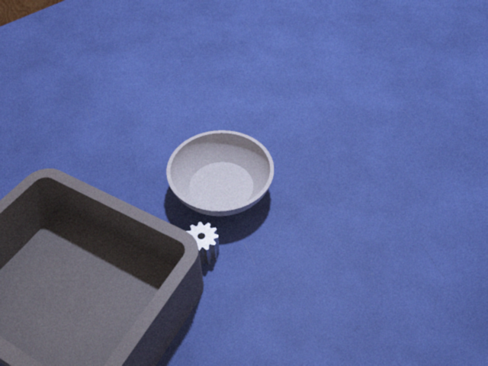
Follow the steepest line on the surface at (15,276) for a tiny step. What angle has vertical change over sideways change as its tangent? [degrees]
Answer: approx. 0 deg
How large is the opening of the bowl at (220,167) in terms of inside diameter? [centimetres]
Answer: approx. 8 cm
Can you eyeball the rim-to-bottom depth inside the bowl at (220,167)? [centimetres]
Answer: approx. 2 cm
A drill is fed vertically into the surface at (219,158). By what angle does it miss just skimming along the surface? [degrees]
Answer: approx. 45 deg
